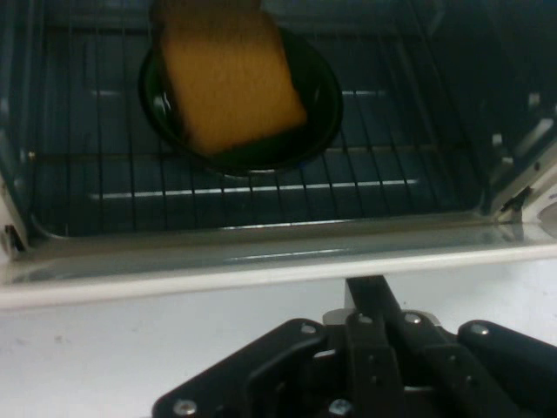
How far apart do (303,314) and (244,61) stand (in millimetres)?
213

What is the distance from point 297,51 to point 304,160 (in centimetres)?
10.2

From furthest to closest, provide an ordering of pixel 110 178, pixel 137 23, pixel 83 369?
pixel 137 23 > pixel 110 178 > pixel 83 369

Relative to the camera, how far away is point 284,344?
127 millimetres

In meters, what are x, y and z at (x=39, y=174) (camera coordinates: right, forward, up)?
(-0.197, 0.437, 0.028)

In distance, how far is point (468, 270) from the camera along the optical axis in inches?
19.75

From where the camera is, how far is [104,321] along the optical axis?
0.412 meters

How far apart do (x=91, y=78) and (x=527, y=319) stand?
1.507ft

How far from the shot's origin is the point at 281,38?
1.424 feet

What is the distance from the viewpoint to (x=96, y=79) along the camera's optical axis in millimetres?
496

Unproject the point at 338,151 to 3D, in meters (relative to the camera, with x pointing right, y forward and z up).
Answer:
(0.059, 0.516, 0.055)

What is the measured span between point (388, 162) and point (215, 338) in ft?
0.788

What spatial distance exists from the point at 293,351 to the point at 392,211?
0.389m

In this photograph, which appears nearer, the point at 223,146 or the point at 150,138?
the point at 223,146

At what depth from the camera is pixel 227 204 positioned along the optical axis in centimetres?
46.9

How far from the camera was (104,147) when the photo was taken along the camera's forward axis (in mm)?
466

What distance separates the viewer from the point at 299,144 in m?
0.444

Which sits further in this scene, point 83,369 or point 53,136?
point 53,136

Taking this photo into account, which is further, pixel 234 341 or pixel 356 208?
pixel 356 208

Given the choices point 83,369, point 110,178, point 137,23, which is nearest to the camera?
point 83,369

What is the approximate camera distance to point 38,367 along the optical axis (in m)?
0.386

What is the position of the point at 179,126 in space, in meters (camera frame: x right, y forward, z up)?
(-0.077, 0.408, 0.063)

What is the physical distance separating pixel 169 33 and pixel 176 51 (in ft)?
0.054
